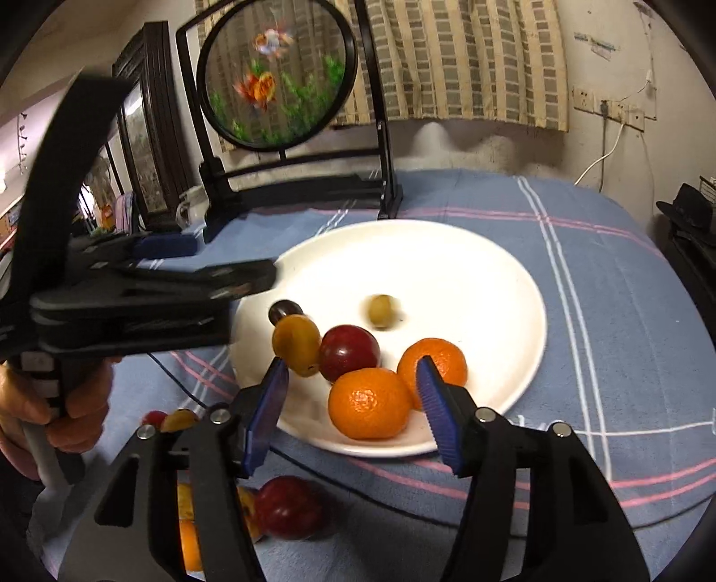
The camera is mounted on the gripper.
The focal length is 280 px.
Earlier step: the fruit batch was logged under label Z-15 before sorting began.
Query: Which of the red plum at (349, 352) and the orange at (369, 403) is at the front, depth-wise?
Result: the orange
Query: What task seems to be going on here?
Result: Fruit is being moved between the table and a plate using grippers.
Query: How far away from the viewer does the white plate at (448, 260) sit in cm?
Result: approx. 26.7cm
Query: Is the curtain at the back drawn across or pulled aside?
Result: The curtain is drawn across.
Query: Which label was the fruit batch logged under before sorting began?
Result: The fruit batch was logged under label Z-15.
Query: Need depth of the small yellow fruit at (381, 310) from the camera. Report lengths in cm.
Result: approx. 21.2cm
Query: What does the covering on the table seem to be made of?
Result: Woven fabric
